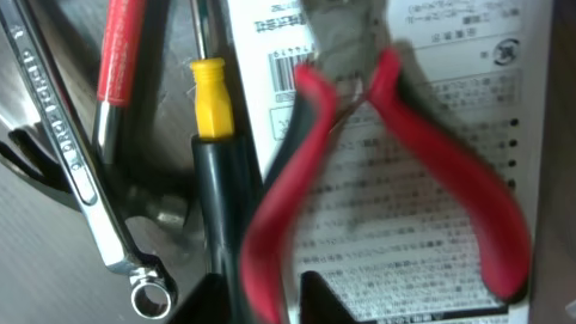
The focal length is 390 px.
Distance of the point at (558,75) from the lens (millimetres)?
130 mm

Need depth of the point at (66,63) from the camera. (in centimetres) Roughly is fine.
13 cm

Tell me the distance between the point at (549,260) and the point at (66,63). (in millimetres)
191 mm

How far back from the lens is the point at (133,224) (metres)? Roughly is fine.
0.15 m

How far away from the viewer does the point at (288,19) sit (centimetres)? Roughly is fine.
9 cm

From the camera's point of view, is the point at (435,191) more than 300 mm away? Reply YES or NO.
NO

